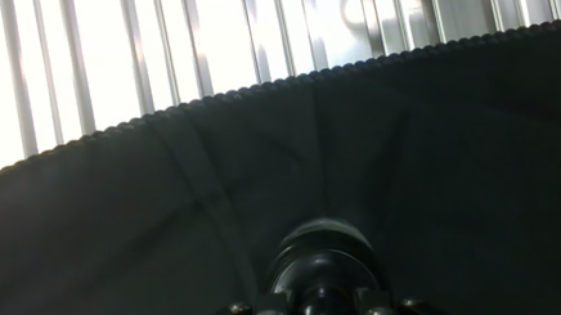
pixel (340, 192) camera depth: 14.9 inches
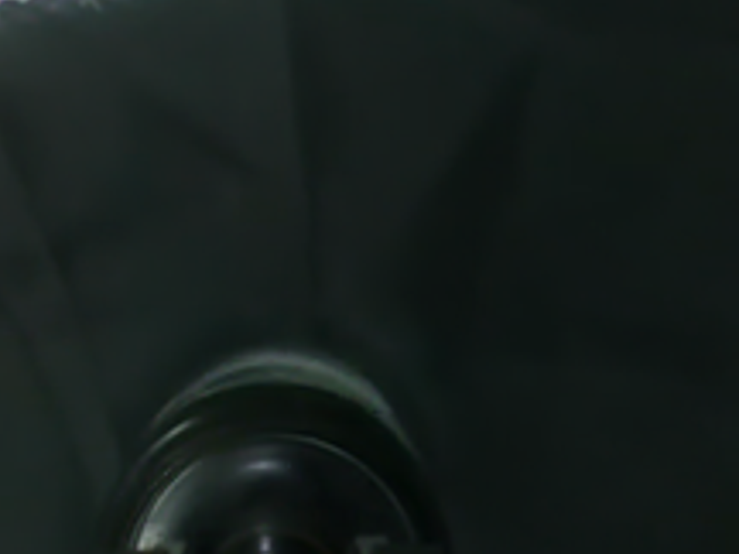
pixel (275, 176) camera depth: 15.0 inches
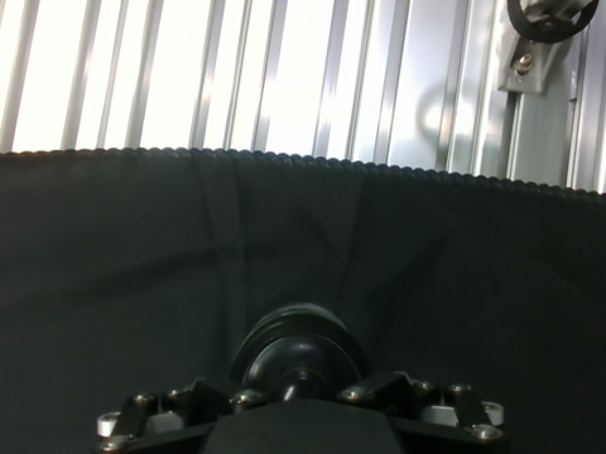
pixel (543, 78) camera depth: 14.3 inches
